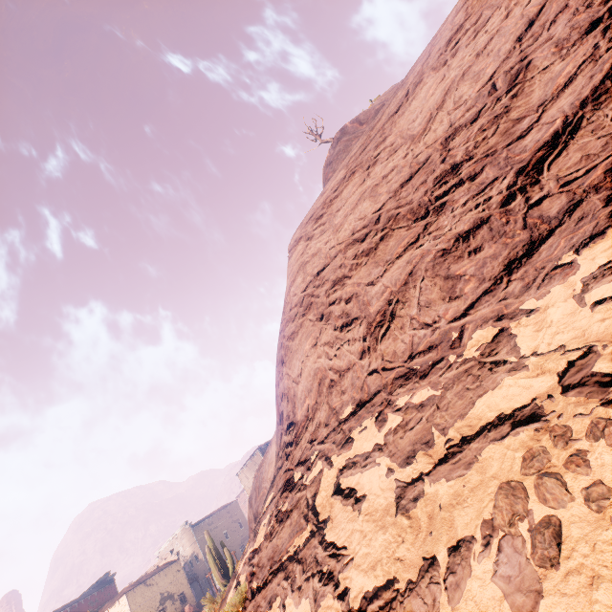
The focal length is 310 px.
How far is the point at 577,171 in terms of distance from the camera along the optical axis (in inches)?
122

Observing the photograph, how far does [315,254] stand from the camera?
955 centimetres

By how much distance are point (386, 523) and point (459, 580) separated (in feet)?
2.81

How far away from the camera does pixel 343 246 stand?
8047 mm

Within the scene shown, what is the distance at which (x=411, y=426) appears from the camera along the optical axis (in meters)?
3.04

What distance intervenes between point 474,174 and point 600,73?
5.27 ft

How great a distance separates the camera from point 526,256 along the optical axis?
10.3 ft

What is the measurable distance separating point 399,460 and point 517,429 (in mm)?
1221

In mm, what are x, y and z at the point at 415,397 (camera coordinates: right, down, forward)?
(1205, 1005, 3367)

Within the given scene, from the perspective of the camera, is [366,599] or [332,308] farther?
[332,308]

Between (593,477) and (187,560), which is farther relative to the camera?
(187,560)

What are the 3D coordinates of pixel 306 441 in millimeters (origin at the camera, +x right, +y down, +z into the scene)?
(9, 2582, 5840)

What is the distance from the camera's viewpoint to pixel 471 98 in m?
6.11

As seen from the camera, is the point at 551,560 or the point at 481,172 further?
the point at 481,172

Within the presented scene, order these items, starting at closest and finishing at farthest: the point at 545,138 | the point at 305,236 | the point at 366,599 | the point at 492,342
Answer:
1. the point at 366,599
2. the point at 492,342
3. the point at 545,138
4. the point at 305,236

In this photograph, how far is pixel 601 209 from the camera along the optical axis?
8.53 ft

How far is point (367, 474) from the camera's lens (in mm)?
3084

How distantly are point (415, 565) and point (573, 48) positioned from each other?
638cm

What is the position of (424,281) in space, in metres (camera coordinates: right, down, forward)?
(1.76, -0.36, 4.55)

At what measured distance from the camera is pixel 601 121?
314 cm

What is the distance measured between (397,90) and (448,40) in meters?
2.99

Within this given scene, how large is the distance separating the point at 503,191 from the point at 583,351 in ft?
9.57

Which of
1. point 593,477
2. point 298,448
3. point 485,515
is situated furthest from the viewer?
point 298,448
